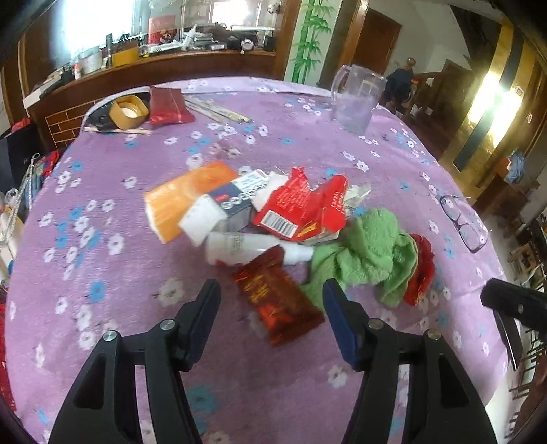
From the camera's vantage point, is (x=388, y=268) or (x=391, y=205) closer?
(x=388, y=268)

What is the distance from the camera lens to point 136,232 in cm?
18.8

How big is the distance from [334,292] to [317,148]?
289 millimetres

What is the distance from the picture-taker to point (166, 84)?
0.402m

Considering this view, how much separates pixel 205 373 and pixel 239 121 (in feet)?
1.236

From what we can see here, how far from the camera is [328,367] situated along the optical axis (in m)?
0.145

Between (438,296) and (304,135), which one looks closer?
(438,296)

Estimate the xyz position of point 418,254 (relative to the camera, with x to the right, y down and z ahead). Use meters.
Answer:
(0.153, 0.028, 0.180)

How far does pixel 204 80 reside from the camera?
1.442ft

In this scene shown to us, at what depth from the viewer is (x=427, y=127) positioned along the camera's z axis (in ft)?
6.800

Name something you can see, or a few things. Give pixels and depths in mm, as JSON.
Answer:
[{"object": "counter", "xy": [103, 191], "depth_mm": 209}, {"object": "dark red foil packet", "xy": [277, 294], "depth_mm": 149}]

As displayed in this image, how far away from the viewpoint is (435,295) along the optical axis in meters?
0.201

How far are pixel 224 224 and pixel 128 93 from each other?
441 mm

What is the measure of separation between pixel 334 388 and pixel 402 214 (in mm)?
257

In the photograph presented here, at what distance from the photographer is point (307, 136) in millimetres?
351

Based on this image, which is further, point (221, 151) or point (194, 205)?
point (221, 151)

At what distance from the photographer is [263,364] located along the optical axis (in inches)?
5.58

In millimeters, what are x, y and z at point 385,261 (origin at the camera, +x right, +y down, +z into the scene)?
(100, 29, 164)
